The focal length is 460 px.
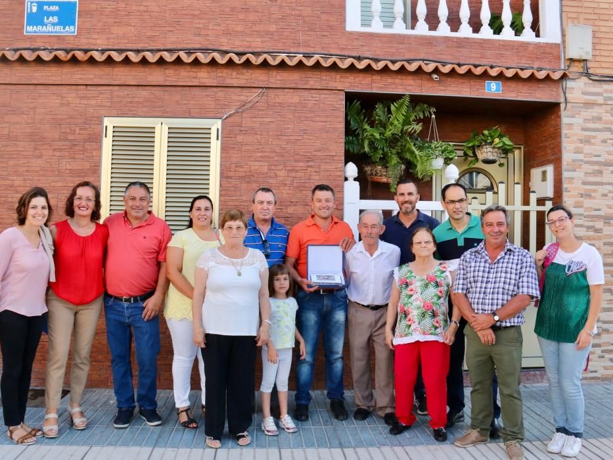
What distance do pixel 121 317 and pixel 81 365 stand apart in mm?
566

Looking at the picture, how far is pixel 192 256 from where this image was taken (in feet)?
13.6

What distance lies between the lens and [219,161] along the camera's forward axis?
5.43m

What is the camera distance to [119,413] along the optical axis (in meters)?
4.15

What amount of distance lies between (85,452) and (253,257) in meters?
2.02

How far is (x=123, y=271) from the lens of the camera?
4.08 meters

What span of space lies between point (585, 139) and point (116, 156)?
5782mm

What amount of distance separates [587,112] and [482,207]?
6.10ft

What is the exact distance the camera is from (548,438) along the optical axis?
401cm

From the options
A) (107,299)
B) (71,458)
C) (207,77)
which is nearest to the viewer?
(71,458)

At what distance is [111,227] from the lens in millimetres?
4215

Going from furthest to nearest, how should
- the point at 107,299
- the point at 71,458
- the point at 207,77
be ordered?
1. the point at 207,77
2. the point at 107,299
3. the point at 71,458

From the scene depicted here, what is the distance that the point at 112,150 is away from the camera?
5.42 metres

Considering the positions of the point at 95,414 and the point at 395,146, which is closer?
the point at 95,414

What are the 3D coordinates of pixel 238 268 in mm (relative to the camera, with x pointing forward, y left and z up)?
(3720, 550, -313)

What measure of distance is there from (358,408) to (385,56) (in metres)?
4.12

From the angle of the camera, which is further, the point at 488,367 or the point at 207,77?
the point at 207,77

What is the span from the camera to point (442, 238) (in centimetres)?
434

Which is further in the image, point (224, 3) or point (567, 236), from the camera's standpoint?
point (224, 3)

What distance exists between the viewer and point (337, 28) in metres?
5.66

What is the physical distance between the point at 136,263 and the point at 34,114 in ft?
8.90

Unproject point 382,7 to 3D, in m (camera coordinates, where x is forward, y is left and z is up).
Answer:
(6.91, -1.14, 3.36)

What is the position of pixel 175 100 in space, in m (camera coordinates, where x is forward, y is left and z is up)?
(5.46, 1.56, 1.54)
